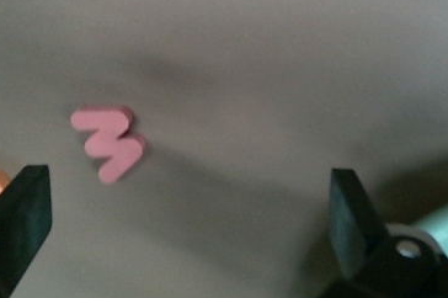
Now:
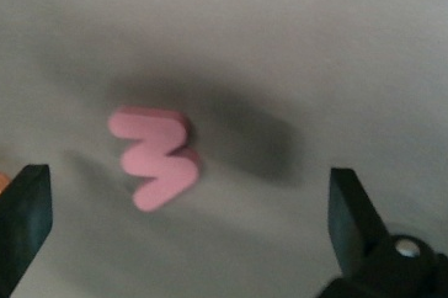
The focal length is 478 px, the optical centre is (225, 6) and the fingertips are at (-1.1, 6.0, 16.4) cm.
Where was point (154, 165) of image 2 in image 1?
[109, 147]
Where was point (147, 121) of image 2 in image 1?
[99, 115]
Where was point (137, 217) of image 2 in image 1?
[102, 189]
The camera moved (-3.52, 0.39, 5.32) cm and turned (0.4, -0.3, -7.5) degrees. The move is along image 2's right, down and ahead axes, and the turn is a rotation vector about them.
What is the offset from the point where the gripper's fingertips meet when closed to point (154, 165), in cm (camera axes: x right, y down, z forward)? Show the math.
Match in image 1: (109, 147)
Lens distortion: small
Without the rotation = (109, 147) rotated by (-0.4, 0.3, 7.5) degrees = (94, 134)
Disparity in x = 94 - 154 = -60 px
Pixels from centre = 94 - 225 = -131 px
Depth = (focal length * move right - pixels from centre * move ahead) / disparity = (478 * (-3.52) - (-131) * 5.32) / (-60) = (-1682.56 - (-696.92)) / (-60) = -985.64 / (-60) = 16.4 cm
Right of the camera = (x - centre x) * depth / focal length = (154 - 225) * 16.4 / 478 = -2.4 cm
Down from the camera = (y - centre y) * depth / focal length = (165 - 6) * 16.4 / 478 = 5.5 cm
Offset = (right, down, depth) - fingertips = (-2.4, 5.5, 16.4) - (-1.1, 6.0, 16.4) = (-1.3, -0.5, 0.0) cm
Between the fingers? yes
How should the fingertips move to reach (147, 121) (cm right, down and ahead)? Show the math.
Match in image 1: (99, 115)
Lens distortion: small
Without the rotation = (99, 115) rotated by (-0.4, 0.3, 7.5) degrees = (88, 101)
Disparity in x = 88 - 147 = -59 px
Pixels from centre = 88 - 225 = -137 px
Depth = (focal length * move right - pixels from centre * move ahead) / disparity = (478 * (-3.52) - (-137) * 5.32) / (-59) = (-1682.56 - (-728.84)) / (-59) = -953.72 / (-59) = 16.2 cm
Right of the camera = (x - centre x) * depth / focal length = (147 - 225) * 16.2 / 478 = -2.6 cm
Down from the camera = (y - centre y) * depth / focal length = (121 - 6) * 16.2 / 478 = 3.9 cm
Offset = (right, down, depth) - fingertips = (-2.6, 3.9, 16.2) - (-1.1, 6.0, 16.4) = (-1.5, -2.1, -0.2) cm
Between the fingers? no
